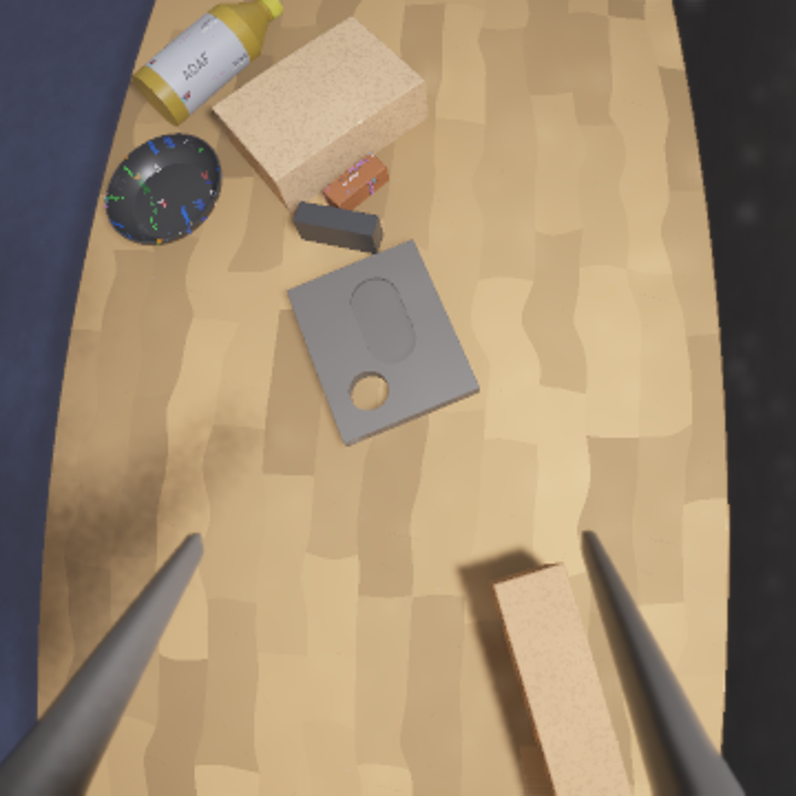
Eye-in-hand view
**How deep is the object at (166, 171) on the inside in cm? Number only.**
2.6

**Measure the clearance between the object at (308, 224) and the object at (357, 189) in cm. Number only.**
0.8

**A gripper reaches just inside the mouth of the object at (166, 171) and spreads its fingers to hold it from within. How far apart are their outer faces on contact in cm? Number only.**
11.2

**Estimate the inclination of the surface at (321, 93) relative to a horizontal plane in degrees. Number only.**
0

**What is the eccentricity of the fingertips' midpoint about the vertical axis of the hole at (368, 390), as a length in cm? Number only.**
14.6

